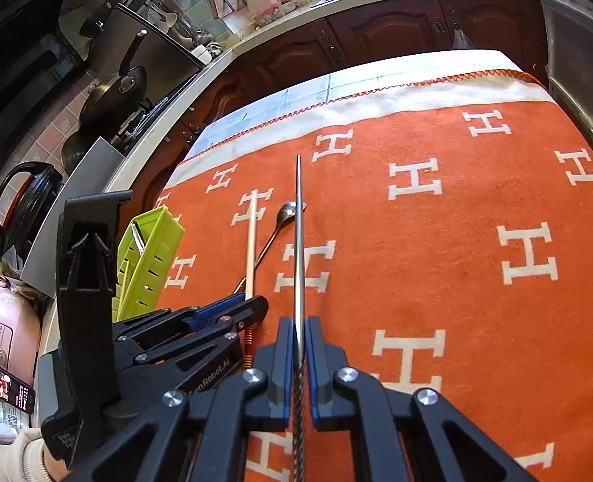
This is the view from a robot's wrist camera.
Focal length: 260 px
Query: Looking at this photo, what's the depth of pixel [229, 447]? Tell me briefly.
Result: Pixel [229, 447] appears at a camera distance of 4.7 cm.
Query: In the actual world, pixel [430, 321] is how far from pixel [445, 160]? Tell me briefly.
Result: The Euclidean distance from pixel [430, 321] to pixel [445, 160] measures 14.1 cm.
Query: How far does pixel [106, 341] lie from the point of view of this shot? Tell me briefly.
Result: The range from the camera to pixel [106, 341] is 7.7 cm.
